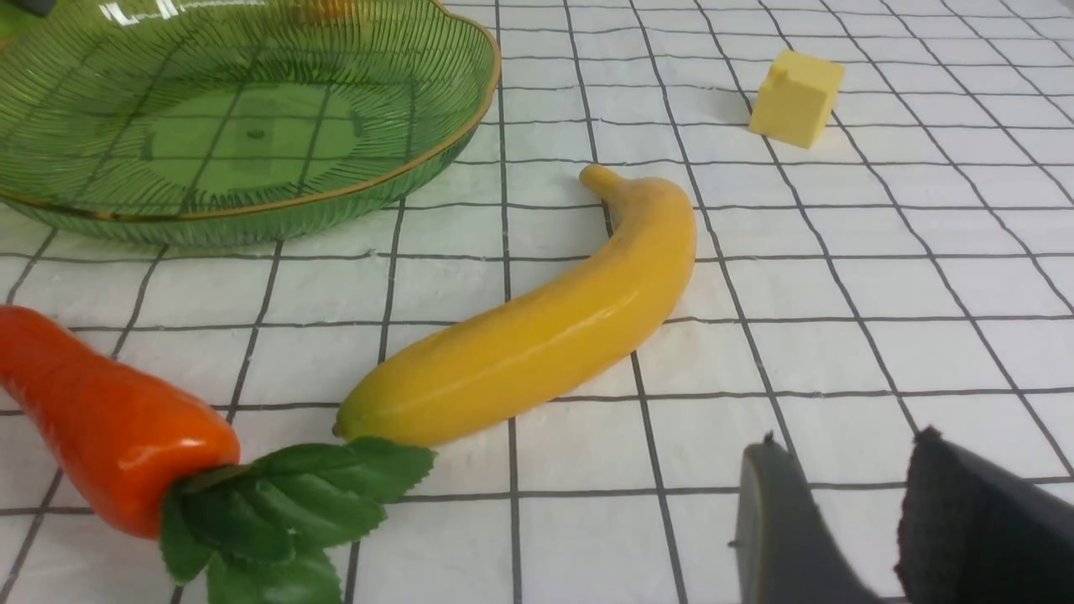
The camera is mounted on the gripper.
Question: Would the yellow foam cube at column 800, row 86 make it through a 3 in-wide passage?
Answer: Yes.

